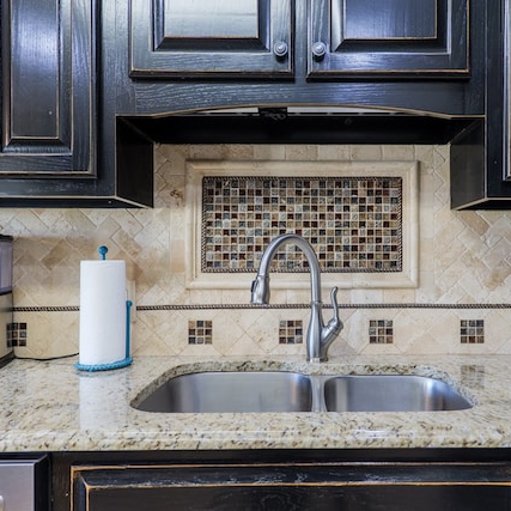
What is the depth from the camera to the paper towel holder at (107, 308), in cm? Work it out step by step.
Edge pixels: (104, 245), (103, 371)
Physical size parallel to the image plane ≈ 32.5 cm
Size in the image = √((104 − 103)² + (371 − 245)²) = 126 px
Focal length ≈ 500 px
Depth = focal length × physical size ÷ size in the image = 500 × 32.5 ÷ 126 = 129.0 cm
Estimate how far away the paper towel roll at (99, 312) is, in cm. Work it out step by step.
Edge pixels: (103, 260), (102, 364)
Physical size parallel to the image plane ≈ 26.1 cm
Size in the image = √((103 − 102)² + (364 − 260)²) = 104 px
Depth = focal length × physical size ÷ size in the image = 500 × 26.1 ÷ 104 = 125.5 cm
